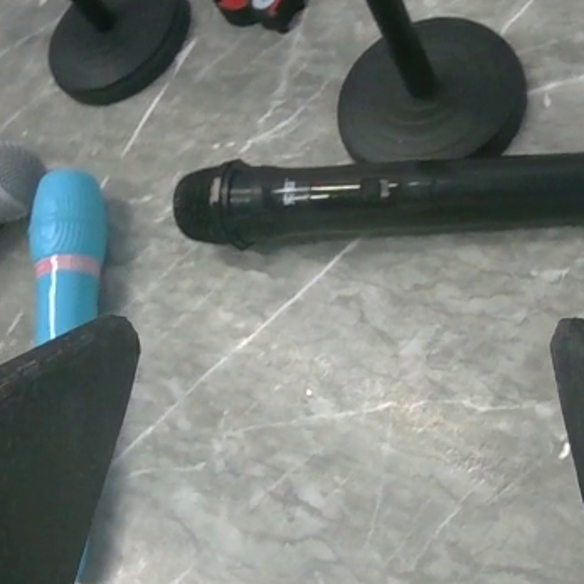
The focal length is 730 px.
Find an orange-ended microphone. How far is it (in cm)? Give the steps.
Position in the image: (246, 204)
Endpoints: (403, 163), (405, 233)
Size in the image = sqrt((405 - 403)^2 + (233 - 163)^2) = 70 px
Real size ≈ 3.6 cm
Depth = focal length * real size / size in the image = 730 * 3.6 / 70 = 37.5 cm
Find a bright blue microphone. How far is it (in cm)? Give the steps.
Position in the image: (68, 236)
Endpoints: (32, 256), (105, 256)
Size in the image = 105 - 32 = 73 px
Real size ≈ 4.0 cm
Depth = focal length * real size / size in the image = 730 * 4.0 / 73 = 40.0 cm
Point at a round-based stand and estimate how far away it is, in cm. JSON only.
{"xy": [108, 61], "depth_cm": 51.4}
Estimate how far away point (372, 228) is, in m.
0.381
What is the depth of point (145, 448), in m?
0.395
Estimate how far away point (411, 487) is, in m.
0.339
